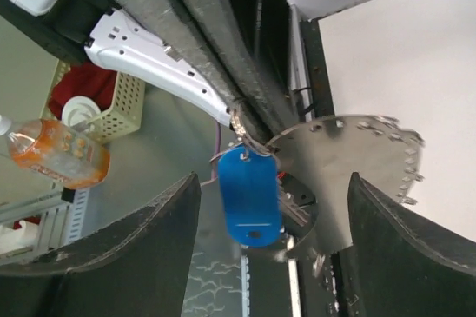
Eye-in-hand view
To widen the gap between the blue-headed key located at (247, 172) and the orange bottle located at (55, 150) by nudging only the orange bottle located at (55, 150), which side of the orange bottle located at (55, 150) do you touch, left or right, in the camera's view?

right

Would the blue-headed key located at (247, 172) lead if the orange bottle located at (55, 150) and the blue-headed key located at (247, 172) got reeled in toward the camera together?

yes

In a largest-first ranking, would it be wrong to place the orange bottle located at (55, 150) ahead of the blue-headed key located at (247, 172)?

no

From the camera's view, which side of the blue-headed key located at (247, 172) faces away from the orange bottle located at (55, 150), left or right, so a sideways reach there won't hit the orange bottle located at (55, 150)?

right

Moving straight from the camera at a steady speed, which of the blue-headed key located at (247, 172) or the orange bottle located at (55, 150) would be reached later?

the orange bottle

